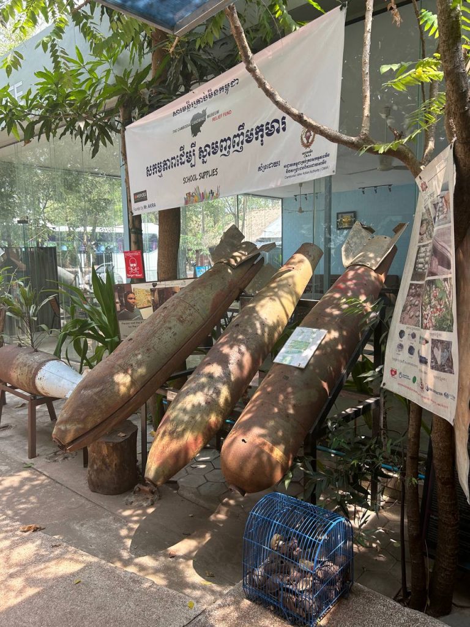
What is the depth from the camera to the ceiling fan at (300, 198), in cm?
399.6
